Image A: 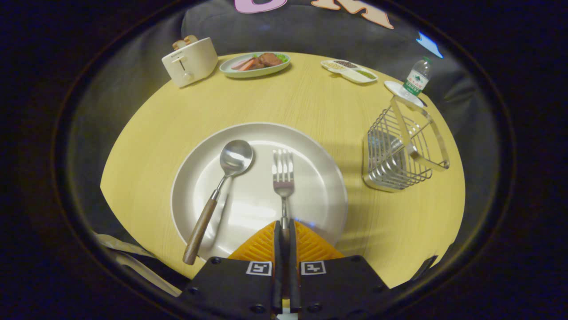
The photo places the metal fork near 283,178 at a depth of 177 millimetres.
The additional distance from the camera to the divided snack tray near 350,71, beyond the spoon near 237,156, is 121 millimetres.
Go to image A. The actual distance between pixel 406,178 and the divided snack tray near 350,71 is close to 376 millimetres.
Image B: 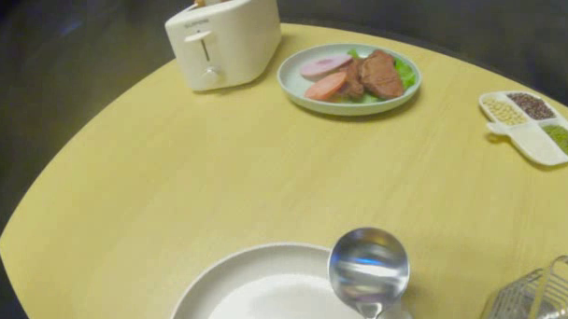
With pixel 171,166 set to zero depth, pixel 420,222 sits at -123 millimetres.
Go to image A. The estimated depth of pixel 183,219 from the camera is 136 millimetres.
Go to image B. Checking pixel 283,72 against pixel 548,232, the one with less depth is pixel 548,232.
